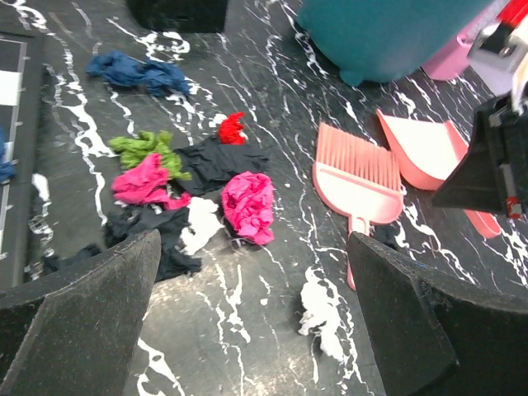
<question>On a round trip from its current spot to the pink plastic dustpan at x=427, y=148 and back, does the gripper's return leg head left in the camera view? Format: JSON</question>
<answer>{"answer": "yes"}</answer>
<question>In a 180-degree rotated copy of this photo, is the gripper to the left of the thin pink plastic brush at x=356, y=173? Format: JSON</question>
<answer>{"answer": "no"}</answer>
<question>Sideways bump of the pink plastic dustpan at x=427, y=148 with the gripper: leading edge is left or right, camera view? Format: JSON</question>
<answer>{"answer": "right"}</answer>
